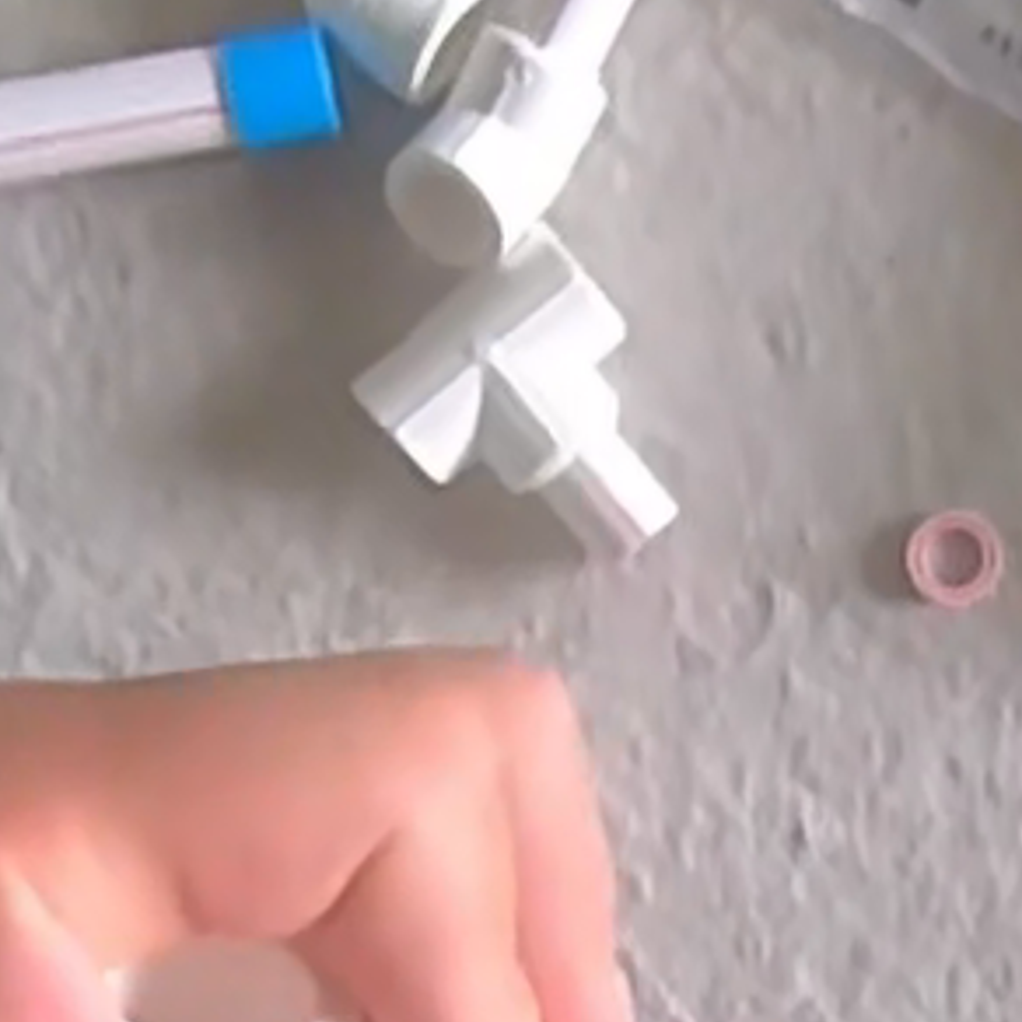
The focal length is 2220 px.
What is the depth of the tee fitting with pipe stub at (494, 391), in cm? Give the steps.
Edges: (446, 295), (649, 541)
True span ~ 6.8 cm
Span in the image = sqrt((649 - 446)**2 + (541 - 295)**2) = 319 px
Distance = focal length * true span / span in the image = 2220 * 6.8 / 319 = 47.3 cm
